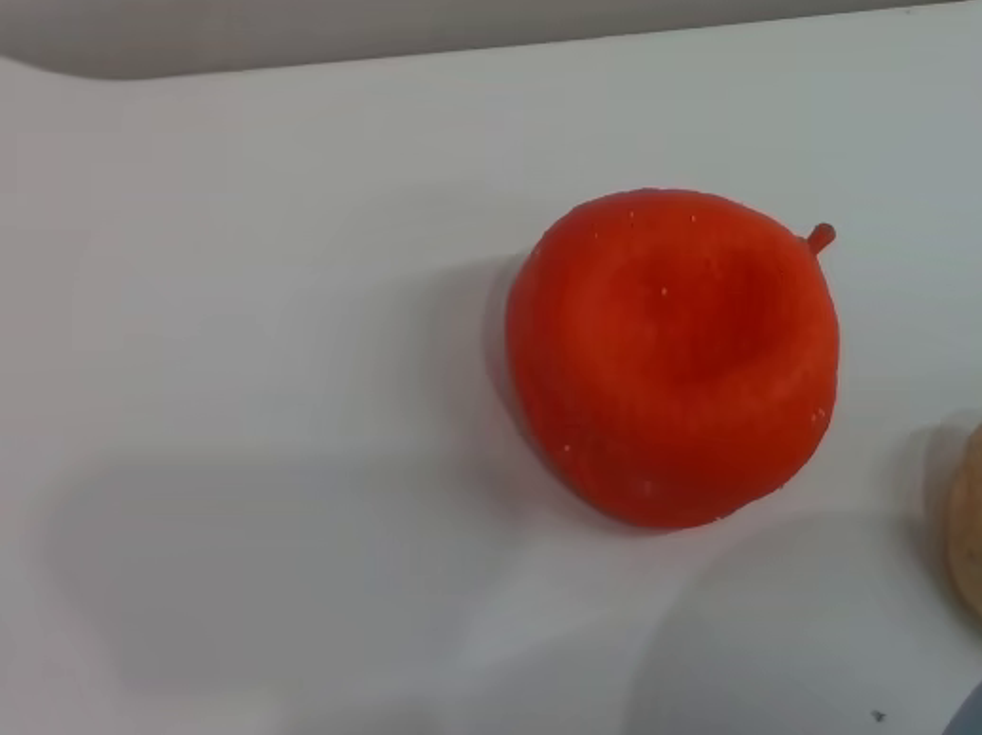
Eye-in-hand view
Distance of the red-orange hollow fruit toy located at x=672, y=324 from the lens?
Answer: That's 26 cm.
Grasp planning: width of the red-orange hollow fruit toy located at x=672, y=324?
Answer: Somewhere near 8 cm.
